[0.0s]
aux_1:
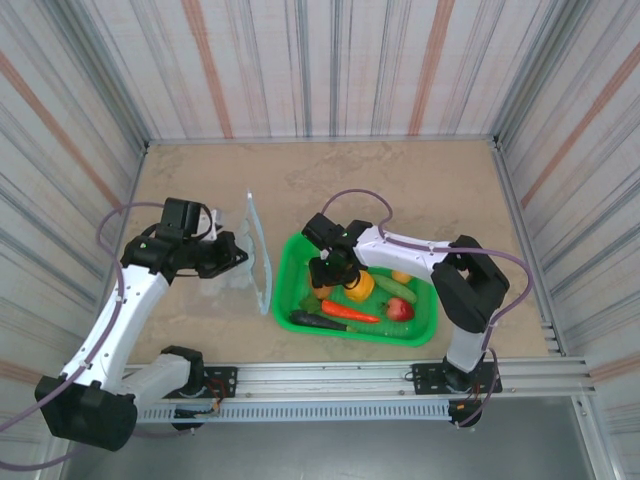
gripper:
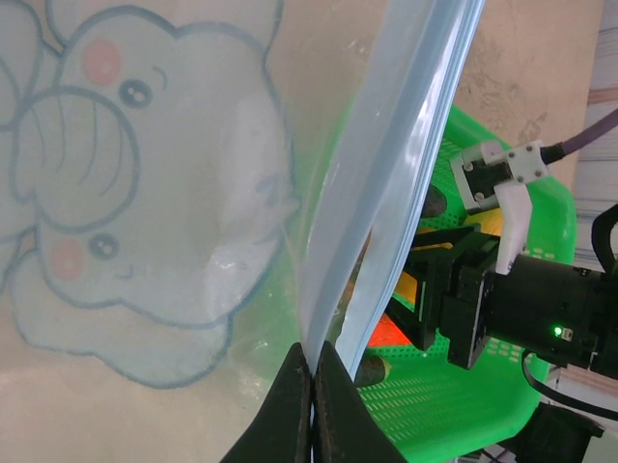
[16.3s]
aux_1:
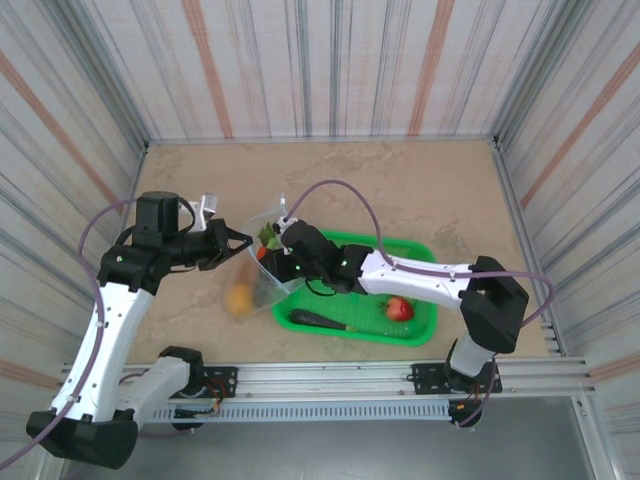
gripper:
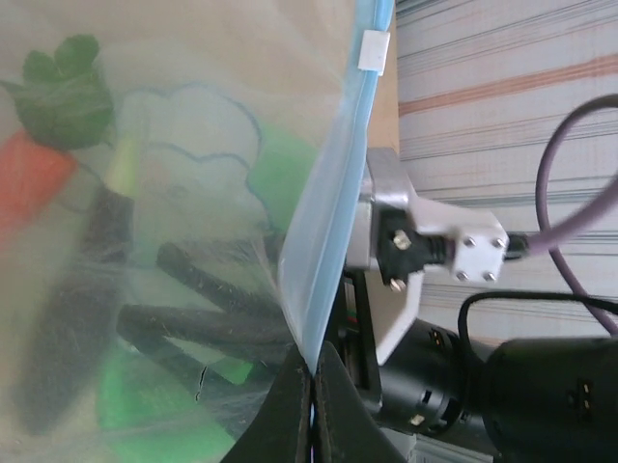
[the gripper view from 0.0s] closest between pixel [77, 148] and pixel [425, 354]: pixel [77, 148]
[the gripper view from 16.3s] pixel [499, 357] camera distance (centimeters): 16.4
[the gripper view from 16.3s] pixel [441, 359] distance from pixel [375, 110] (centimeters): 61.2
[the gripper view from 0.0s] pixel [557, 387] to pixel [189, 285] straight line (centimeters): 78.9
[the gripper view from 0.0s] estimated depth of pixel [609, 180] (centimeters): 67.5
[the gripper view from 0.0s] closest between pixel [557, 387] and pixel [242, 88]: pixel [242, 88]
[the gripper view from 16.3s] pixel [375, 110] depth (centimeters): 71.2
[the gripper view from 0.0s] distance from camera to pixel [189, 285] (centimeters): 26.2
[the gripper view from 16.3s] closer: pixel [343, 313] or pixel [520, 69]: pixel [343, 313]
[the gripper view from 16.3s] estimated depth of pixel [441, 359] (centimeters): 17.6
